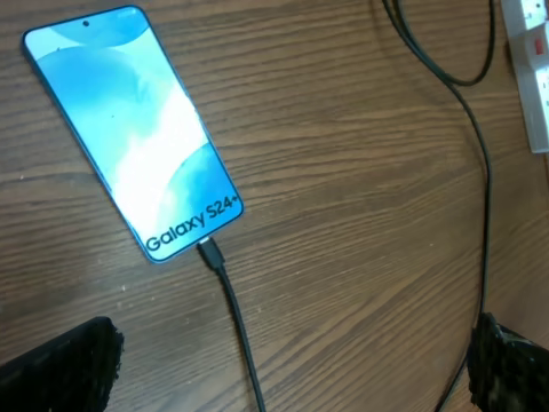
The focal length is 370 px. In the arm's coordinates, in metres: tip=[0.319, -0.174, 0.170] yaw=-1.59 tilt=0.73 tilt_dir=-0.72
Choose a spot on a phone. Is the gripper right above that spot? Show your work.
Phone: at (96, 55)
Going straight down, the gripper lands at: (163, 273)
Offset right in the image: about -0.049 m
Offset up in the image: about 0.136 m
Image right, in the arm's axes = (cos(yaw), sin(yaw)) = (cos(-1.59), sin(-1.59)) = (-0.019, -1.000)
Image up, in the arm's axes = (-sin(yaw), cos(yaw)) = (1.000, -0.019)
Move = offset right * image right + offset up * image up = -0.049 * (-0.019, -1.000) + 0.136 * (1.000, -0.019) = (0.137, 0.046) m
Goal = tip + move = (0.319, -0.174) + (0.137, 0.046) = (0.456, -0.128) m
Distance to move = sqrt(0.137^2 + 0.046^2) = 0.145 m
Lined up (within 0.02 m)? 0.145 >= 0.02, so no
